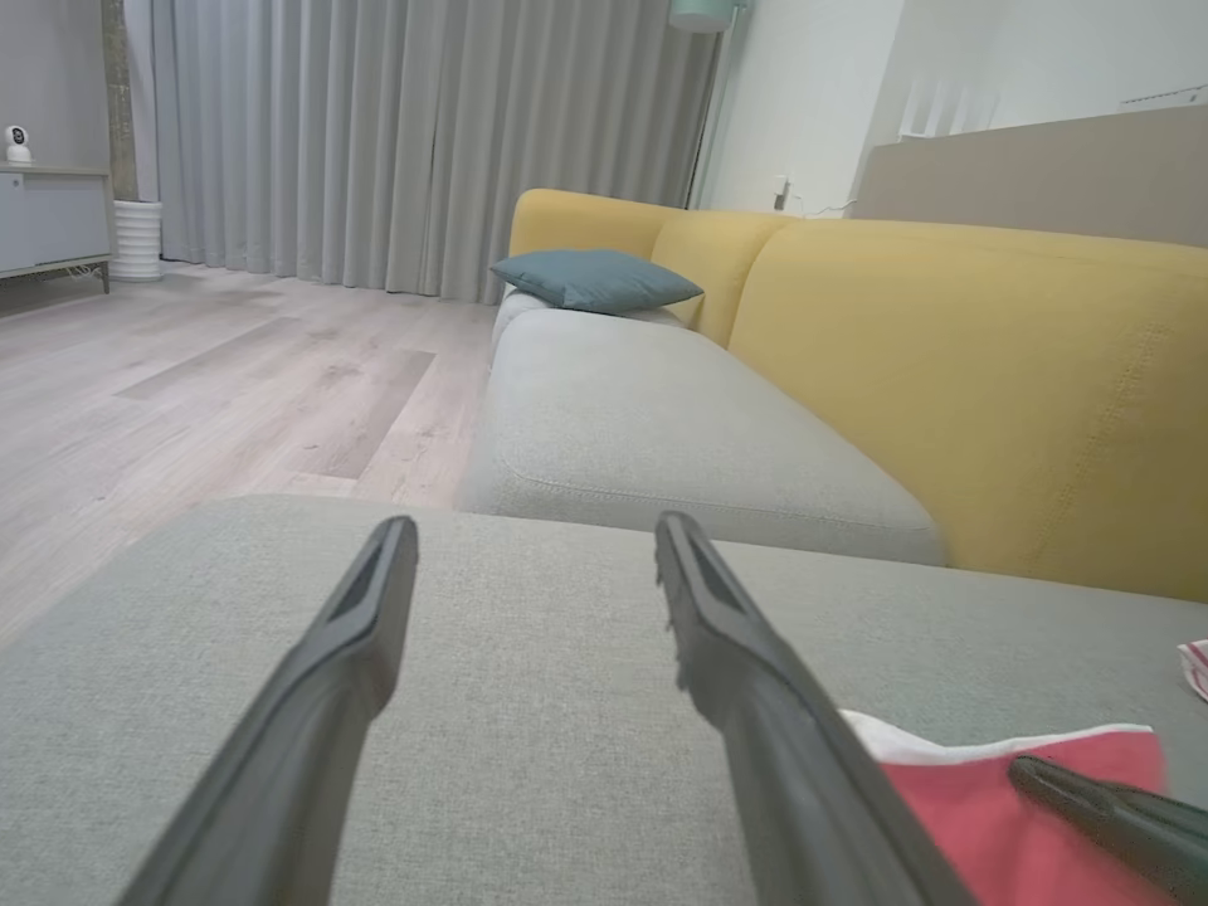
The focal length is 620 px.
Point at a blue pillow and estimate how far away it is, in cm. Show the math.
Position in the image: (602, 281)
Edge pixels: (506, 281), (688, 281)
Span in pixels = 688 - 506 = 182 px
True span ≈ 54.2 cm
Distance = focal length * true span / span in pixels = 620 * 54.2 / 182 = 184.6 cm
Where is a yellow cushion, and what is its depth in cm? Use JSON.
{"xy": [1077, 379], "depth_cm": 61.5}
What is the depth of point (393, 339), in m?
2.590
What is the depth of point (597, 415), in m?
0.796
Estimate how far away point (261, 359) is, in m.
2.053
